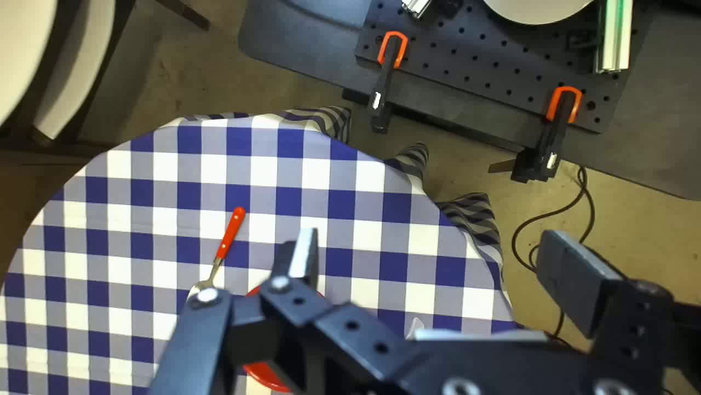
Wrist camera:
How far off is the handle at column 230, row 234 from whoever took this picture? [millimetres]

About 615 millimetres.

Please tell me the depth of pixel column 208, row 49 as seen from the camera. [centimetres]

137.3 centimetres from the camera.

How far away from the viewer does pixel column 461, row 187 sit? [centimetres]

About 127.4 centimetres from the camera.

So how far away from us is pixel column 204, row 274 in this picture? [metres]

0.638 metres.

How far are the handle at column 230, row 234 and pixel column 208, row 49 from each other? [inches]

About 38.9 inches.

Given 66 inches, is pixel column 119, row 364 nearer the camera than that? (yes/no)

Yes

